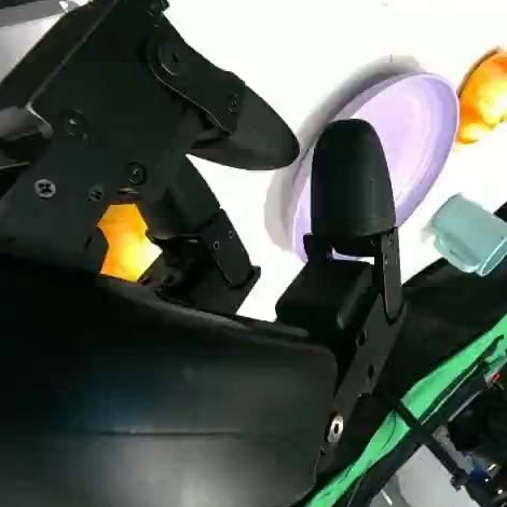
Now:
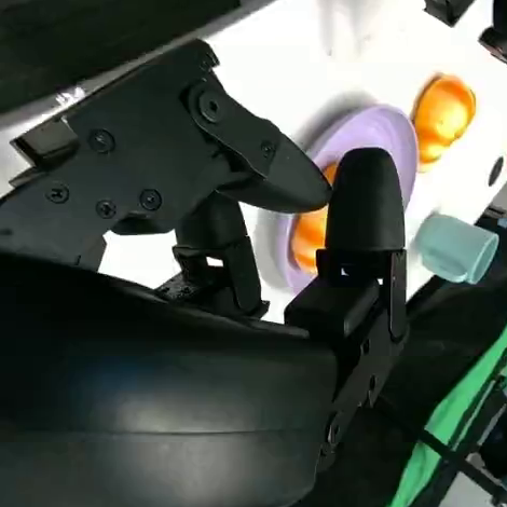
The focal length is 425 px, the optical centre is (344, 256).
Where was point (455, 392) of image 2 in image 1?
[439, 371]
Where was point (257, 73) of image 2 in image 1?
[299, 17]
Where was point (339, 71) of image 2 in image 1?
[391, 29]
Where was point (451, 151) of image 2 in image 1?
[492, 135]
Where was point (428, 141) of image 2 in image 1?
[470, 121]
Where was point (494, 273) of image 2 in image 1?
[503, 266]
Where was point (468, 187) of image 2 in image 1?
[498, 173]
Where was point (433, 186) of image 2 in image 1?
[462, 167]
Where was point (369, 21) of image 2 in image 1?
out of view
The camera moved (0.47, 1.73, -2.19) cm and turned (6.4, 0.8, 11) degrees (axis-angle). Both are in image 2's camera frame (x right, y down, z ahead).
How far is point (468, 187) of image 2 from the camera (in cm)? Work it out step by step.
Match in image 1: (498, 173)
Lens distortion: small
Without the rotation = (498, 173) rotated by (-6.4, -0.8, -11) degrees = (475, 195)
Disparity in y = 195 - 187 = 8 px, too small to triangulate
Depth by eye: about 67.9 cm
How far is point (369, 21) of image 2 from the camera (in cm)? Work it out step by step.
Match in image 1: out of view, so can't triangulate
Depth by eye: about 32.4 cm
